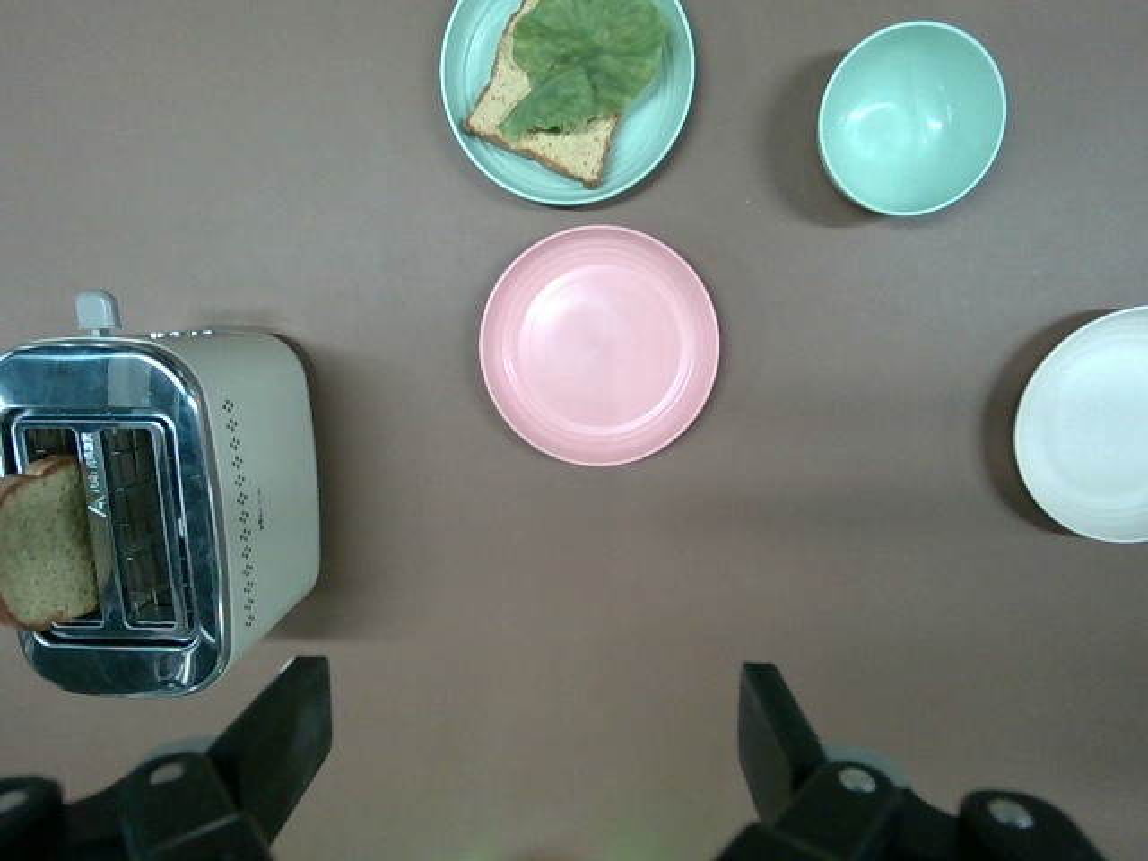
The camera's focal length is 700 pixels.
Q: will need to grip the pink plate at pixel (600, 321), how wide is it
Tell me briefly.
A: Close to 7.8 inches.
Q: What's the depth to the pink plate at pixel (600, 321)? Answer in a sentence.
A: I'd say 23.3 inches.
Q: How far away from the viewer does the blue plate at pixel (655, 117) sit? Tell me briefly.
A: 21.7 inches from the camera.
